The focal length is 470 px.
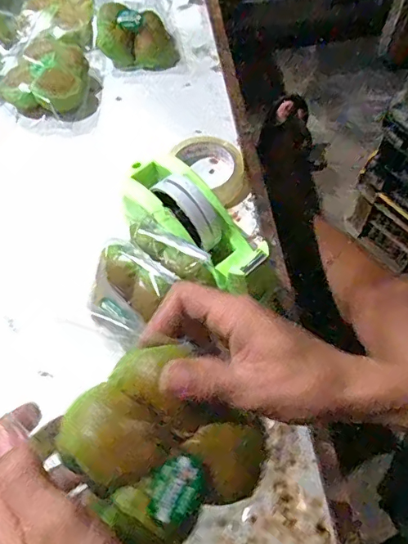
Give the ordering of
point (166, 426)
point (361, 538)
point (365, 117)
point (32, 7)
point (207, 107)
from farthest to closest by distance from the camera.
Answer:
point (365, 117) → point (32, 7) → point (207, 107) → point (361, 538) → point (166, 426)

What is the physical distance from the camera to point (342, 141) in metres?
1.07

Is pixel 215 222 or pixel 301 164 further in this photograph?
pixel 301 164

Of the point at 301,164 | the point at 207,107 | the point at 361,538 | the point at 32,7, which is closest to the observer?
the point at 361,538

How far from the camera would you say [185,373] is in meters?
0.25

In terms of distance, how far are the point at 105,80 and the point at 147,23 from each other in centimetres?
10.6

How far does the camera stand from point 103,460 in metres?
0.25

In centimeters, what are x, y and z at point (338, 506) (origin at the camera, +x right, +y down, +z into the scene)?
(11.7, 20.3, 40.2)

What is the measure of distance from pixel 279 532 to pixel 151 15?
27.65 inches

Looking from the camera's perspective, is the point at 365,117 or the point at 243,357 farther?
the point at 365,117

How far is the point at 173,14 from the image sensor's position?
0.79m

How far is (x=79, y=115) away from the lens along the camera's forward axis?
0.65 m

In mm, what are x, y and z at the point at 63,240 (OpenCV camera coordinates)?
(-160, -36, 539)

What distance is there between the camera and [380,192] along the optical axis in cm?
77.5

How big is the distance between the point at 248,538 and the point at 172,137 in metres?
0.49

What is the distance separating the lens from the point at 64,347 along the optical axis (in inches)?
18.93

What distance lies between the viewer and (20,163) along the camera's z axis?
2.026ft

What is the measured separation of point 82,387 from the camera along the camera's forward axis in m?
0.46

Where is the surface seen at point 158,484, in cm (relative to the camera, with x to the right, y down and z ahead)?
(-2.5, 11.5, 25.2)

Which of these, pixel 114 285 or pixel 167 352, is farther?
pixel 114 285

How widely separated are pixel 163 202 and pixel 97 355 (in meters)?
0.17

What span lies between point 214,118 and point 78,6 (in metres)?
0.30

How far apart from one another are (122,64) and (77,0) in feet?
0.47
